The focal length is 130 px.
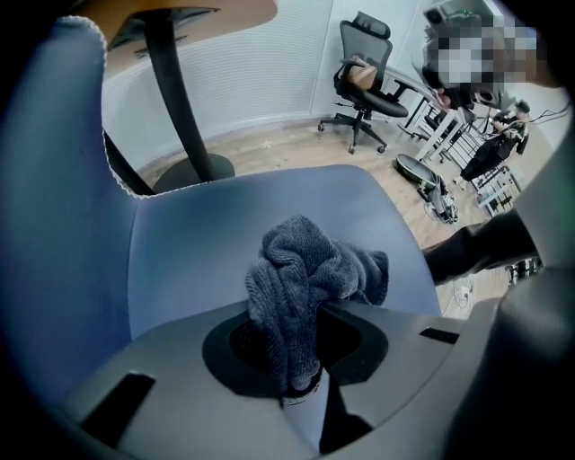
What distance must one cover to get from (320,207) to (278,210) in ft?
0.165

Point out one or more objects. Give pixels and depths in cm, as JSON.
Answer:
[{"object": "seat", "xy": [207, 252], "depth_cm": 12.4}, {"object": "crumpled grey-blue cloth", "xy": [305, 260], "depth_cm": 9.3}]

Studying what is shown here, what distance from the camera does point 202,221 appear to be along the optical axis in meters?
0.140

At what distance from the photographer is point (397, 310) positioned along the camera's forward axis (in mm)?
111

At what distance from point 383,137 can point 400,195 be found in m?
0.983

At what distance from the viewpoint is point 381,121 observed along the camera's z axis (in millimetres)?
1501

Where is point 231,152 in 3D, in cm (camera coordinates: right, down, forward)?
(-38.7, -52.4, 80.0)

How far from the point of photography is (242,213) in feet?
0.489

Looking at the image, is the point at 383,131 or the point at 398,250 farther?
the point at 383,131

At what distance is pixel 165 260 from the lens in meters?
0.113

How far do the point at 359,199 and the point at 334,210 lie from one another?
48 mm

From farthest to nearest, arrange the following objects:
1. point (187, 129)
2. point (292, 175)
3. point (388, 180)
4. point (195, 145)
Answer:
point (388, 180) > point (195, 145) > point (187, 129) > point (292, 175)

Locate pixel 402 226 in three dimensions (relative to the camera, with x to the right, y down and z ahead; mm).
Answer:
(164, -5, 161)

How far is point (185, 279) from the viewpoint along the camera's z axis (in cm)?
10.9

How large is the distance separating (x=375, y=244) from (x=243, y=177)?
0.192m

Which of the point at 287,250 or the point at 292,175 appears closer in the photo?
the point at 287,250

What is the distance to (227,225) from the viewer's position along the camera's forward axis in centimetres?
14.1

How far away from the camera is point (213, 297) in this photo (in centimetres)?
10.7
